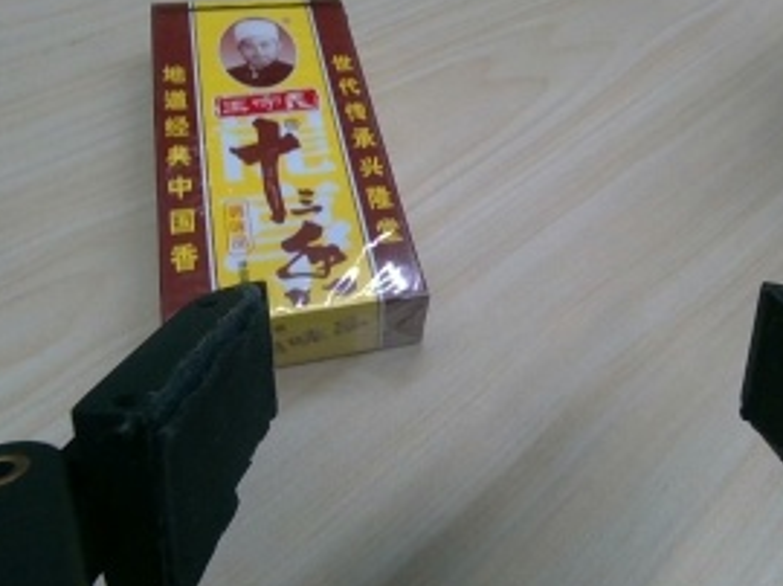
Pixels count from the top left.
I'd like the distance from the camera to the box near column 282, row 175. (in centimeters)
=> 16.0 cm
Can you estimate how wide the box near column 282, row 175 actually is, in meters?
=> 0.058 m
